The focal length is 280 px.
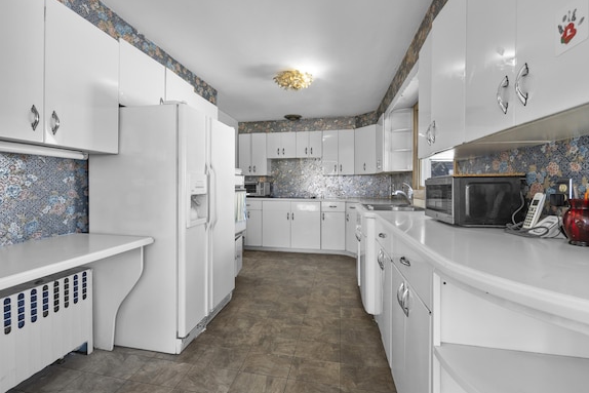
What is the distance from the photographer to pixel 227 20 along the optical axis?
7.38 ft

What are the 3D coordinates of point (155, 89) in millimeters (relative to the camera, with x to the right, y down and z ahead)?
(-1194, -917, 2361)

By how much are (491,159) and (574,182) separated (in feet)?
1.94

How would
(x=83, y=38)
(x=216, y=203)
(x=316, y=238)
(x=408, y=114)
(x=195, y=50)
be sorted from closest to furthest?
(x=83, y=38) → (x=216, y=203) → (x=195, y=50) → (x=408, y=114) → (x=316, y=238)

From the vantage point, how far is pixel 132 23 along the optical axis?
2.34m

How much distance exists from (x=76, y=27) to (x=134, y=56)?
558 mm

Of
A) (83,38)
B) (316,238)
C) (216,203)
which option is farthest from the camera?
(316,238)

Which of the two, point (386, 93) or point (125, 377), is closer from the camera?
point (125, 377)

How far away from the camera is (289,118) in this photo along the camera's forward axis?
504 centimetres

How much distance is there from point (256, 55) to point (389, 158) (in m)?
2.12

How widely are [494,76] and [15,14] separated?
2.09 meters

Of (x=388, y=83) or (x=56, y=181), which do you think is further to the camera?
(x=388, y=83)

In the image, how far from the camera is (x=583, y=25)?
0.66m

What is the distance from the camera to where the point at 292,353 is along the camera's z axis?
194cm

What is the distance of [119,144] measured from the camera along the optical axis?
6.34ft

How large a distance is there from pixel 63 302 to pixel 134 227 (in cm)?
57

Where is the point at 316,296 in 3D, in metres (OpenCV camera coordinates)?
(0.23, 1.03, 2.95)

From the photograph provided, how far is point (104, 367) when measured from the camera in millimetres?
1736

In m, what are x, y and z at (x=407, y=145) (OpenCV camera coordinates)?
(1.46, -0.67, 3.66)

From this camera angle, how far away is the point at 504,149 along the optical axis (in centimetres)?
150

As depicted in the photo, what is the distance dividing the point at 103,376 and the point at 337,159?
13.8ft

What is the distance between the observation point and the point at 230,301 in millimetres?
2784
